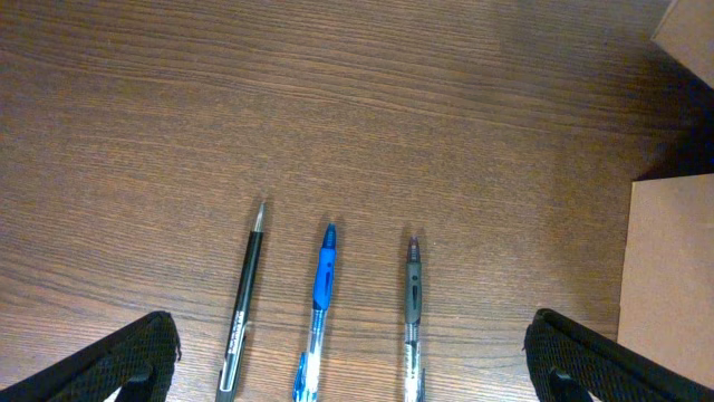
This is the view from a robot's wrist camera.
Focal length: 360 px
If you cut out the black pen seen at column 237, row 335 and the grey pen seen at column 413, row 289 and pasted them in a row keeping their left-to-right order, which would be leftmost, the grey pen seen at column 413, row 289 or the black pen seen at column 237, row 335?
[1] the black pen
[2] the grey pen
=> [1] the black pen
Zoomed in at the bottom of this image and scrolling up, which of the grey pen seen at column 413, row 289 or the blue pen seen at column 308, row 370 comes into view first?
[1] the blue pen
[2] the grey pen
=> [1] the blue pen
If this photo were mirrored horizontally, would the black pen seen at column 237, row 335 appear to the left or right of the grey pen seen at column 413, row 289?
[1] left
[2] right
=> [2] right
